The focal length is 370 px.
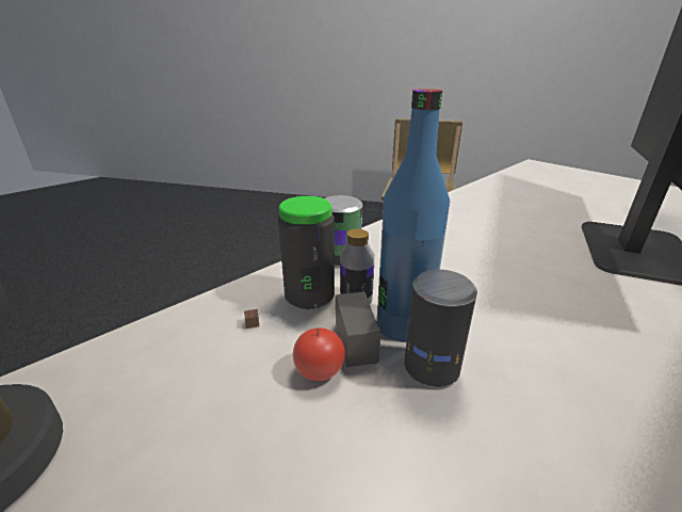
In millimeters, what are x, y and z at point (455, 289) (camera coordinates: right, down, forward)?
(117, 34, 382)

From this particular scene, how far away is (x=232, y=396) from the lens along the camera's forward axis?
415 mm

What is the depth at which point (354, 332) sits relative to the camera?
0.434 m

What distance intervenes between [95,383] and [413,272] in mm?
391

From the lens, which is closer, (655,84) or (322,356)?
(322,356)

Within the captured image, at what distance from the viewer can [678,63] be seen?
0.689 metres

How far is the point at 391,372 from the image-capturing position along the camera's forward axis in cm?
44.5

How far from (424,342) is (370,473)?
0.443 ft

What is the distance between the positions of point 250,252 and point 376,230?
76.84 inches

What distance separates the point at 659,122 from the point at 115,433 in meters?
1.009

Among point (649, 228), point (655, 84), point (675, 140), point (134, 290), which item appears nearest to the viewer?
point (675, 140)

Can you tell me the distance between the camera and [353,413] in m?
0.396

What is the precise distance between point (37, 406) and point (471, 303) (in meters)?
0.435

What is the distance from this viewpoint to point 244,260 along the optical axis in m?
2.508

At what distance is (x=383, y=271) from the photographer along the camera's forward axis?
0.466 m

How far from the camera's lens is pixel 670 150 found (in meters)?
0.602

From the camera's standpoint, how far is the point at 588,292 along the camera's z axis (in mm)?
592

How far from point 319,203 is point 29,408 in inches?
14.99

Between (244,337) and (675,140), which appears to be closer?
(244,337)

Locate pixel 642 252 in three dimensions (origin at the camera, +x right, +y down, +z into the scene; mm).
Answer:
(555, -7, 689)

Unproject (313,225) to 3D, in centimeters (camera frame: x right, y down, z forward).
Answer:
(-3.6, -4.0, 48.9)

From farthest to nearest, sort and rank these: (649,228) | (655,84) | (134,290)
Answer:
(134,290)
(655,84)
(649,228)
